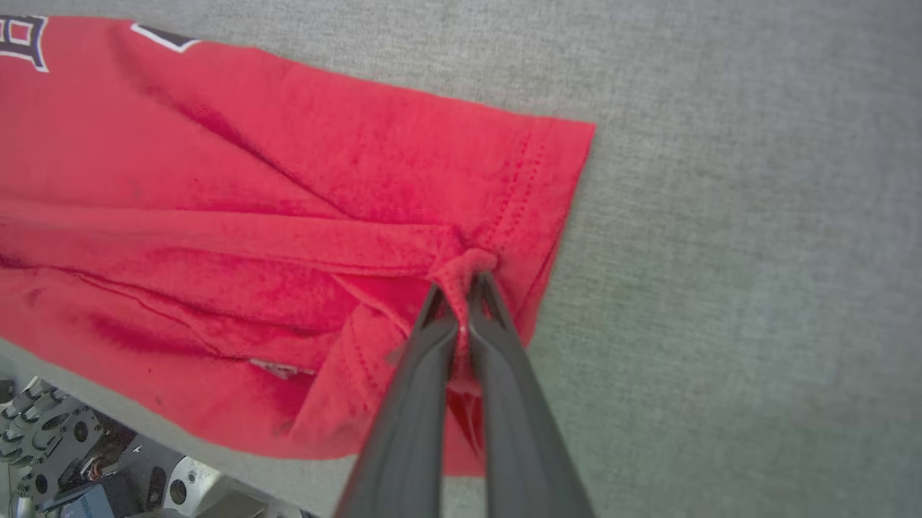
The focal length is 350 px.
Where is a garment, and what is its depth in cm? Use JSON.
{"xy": [251, 195], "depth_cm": 12.9}
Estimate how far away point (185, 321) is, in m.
0.14
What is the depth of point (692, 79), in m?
0.11
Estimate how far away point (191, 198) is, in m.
0.13
